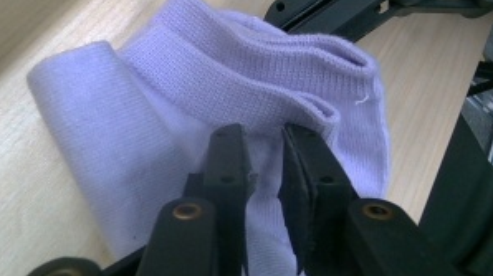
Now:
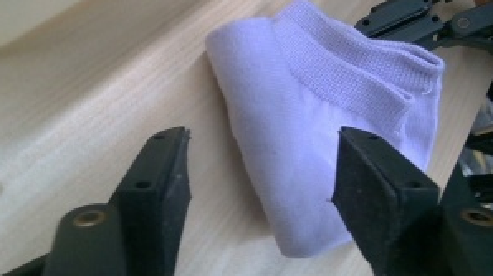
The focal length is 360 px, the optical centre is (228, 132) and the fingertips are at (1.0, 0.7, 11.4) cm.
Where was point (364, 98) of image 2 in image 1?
[276, 118]
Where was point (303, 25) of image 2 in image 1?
[183, 30]
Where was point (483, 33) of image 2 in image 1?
out of view
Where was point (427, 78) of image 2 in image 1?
[359, 82]
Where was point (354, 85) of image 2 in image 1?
[258, 105]
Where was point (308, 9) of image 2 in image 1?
[190, 4]
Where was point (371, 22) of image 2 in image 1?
[287, 4]
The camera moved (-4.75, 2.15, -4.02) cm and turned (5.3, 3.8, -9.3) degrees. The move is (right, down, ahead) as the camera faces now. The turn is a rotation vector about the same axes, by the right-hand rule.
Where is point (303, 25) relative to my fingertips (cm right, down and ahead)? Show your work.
In image 1: (183, 30)
Lens distortion: small
Corrected for the turn = (183, 30) rotated by (-5.3, -3.8, 9.3) degrees = (174, 57)
Disparity in x = 174 − 303 = -129 px
Pixels from centre = 174 − 228 = -54 px
Depth = (focal length × move right − pixels from centre × move ahead) / disparity = (360 × (-4.75) − (-54) × (-4.02)) / (-129) = (-1710 − 217.08) / (-129) = -1927.08 / (-129) = 14.9 cm
Right of the camera = (x − centre x) × depth / focal length = (303 − 228) × 14.9 / 360 = 3.1 cm
Down from the camera = (y − centre y) × depth / focal length = (25 − 132) × 14.9 / 360 = -4.4 cm
Offset = (right, down, depth) − fingertips = (3.1, -4.4, 14.9) − (1.0, 0.7, 11.4) = (2.1, -5.1, 3.5) cm
Between the fingers? no
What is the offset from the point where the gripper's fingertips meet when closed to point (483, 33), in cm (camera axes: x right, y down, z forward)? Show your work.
In image 1: out of view, so can't triangulate
Depth by eye ≈ 15.7 cm
Right of the camera ≈ 11.3 cm
Down from the camera ≈ -4.4 cm
Offset = (right, down, depth) − fingertips = (11.3, -4.4, 15.7) − (1.0, 0.7, 11.4) = (10.3, -5.1, 4.3) cm
Between the fingers? no
